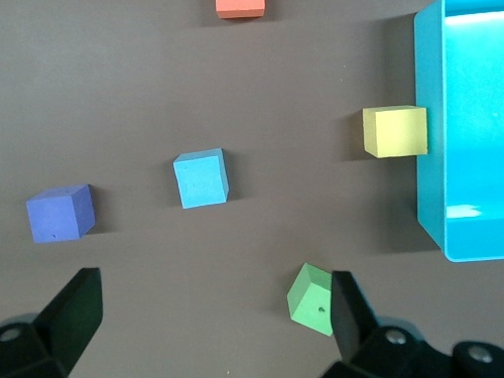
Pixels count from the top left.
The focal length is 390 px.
If the photo is rotated 90 degrees clockwise, which ends up farther right: the green block seen at <308, 296> or the purple block seen at <59, 212>?
Answer: the purple block
If the wrist camera were aimed at the purple block seen at <59, 212>, which way should it pan to aim at the yellow block seen at <394, 128>, right or left?
Answer: right
Turn the image a quarter turn counterclockwise. Which of the purple block seen at <59, 212> or the yellow block seen at <394, 128> would then be further left?
Answer: the yellow block
Held up as a printed transparency and seen from its reverse side, which side of the yellow block seen at <394, 128> would the purple block seen at <59, 212> be on, right or left?
Answer: right
Picture a shutter sliding up over the image from the bottom. Which gets covered first: the yellow block seen at <394, 128> or the green block seen at <308, 296>?
Answer: the green block
